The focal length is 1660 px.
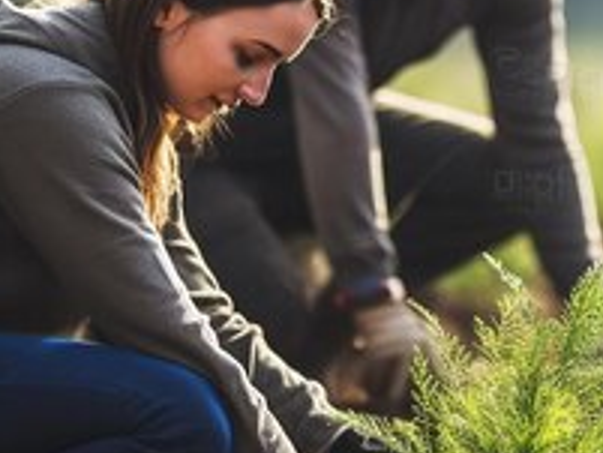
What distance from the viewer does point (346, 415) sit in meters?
2.87

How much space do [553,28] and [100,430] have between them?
6.11 ft

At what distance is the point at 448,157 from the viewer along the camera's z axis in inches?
175

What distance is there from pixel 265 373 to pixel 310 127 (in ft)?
2.91

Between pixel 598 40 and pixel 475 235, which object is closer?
pixel 475 235

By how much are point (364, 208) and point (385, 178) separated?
30.0 inches

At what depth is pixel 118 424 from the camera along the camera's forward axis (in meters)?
2.78

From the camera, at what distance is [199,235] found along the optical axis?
402 cm

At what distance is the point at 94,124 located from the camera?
272 centimetres

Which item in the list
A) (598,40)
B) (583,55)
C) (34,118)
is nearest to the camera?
(34,118)

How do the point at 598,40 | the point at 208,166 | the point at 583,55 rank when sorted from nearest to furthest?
1. the point at 208,166
2. the point at 583,55
3. the point at 598,40

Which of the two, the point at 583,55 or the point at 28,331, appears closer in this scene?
the point at 28,331

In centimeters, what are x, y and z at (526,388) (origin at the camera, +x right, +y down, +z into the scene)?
(38, 28, 281)

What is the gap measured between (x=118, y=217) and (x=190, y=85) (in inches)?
11.4

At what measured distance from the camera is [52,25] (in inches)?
112

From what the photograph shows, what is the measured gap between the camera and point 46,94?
8.91ft

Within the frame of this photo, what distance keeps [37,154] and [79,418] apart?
441 millimetres

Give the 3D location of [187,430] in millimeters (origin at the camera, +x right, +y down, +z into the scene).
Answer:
(-179, 327, 2730)

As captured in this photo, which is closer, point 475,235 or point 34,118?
point 34,118

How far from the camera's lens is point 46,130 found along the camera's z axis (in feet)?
8.89

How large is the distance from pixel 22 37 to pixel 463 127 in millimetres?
1905

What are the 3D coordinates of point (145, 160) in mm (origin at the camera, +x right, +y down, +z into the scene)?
(-265, -114, 2933)

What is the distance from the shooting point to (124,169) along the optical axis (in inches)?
108
